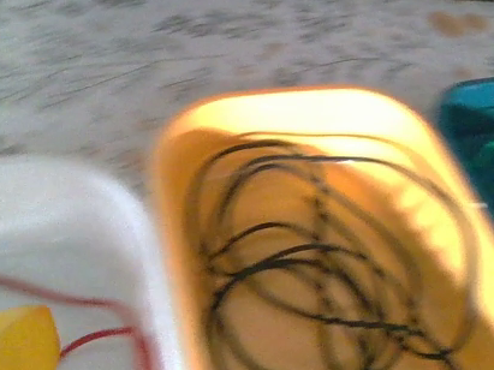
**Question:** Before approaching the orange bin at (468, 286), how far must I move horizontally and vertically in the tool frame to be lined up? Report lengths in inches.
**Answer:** Right: 4.0 inches; down: 4.2 inches.

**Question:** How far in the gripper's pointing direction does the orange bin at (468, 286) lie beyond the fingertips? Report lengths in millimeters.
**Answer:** About 132 millimeters.

